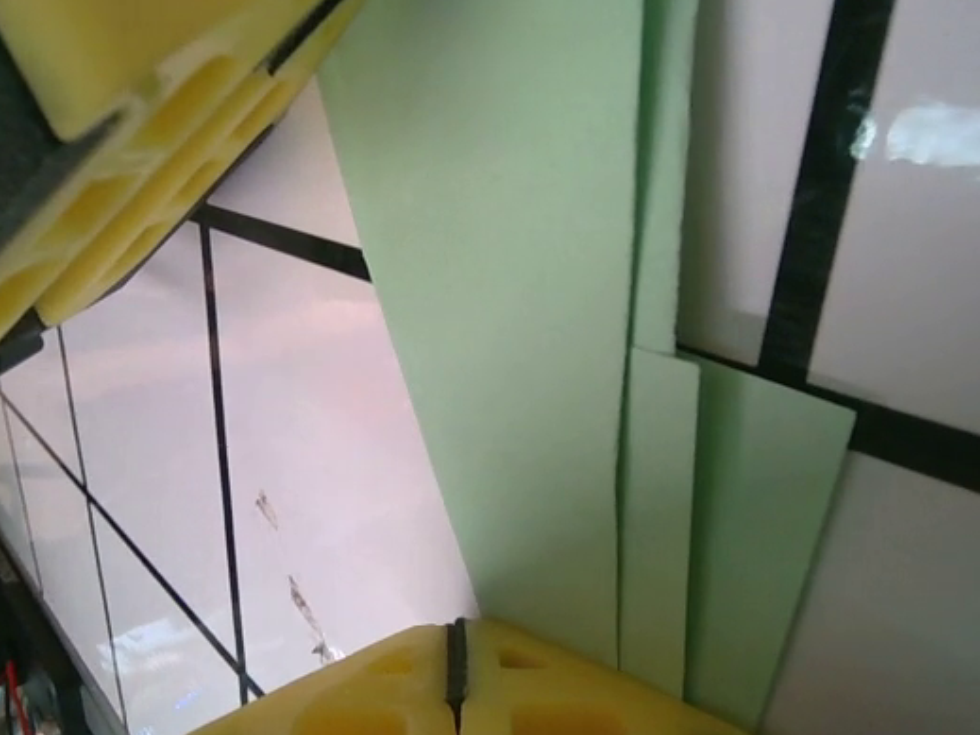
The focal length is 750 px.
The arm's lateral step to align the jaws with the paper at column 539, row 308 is 0.3 inches right.
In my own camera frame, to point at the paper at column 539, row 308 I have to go up.
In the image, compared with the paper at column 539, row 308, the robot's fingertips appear lower.
